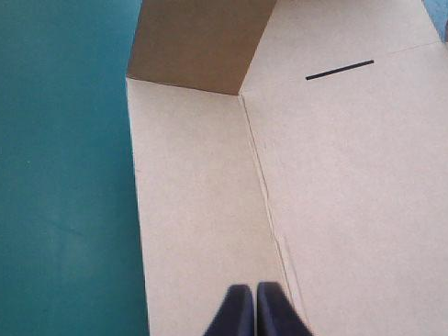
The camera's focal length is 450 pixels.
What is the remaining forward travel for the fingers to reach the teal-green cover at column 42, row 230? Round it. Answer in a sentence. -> The approach depth from the fingertips to the teal-green cover at column 42, row 230 is about 24 centimeters.
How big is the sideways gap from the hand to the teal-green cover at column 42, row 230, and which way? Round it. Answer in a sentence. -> Laterally, the teal-green cover at column 42, row 230 lies away from the gripper tips by 17 centimeters left.
